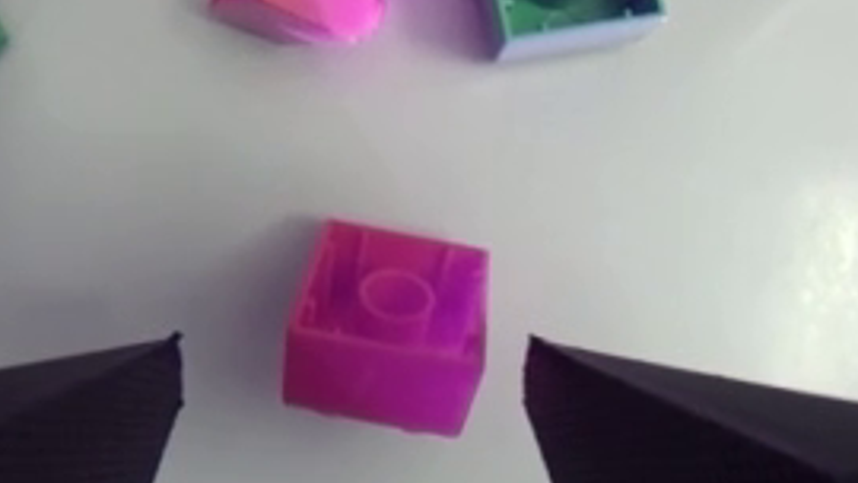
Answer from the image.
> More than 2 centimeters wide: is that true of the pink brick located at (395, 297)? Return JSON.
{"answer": true}
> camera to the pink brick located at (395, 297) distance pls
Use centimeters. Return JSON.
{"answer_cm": 12.0}
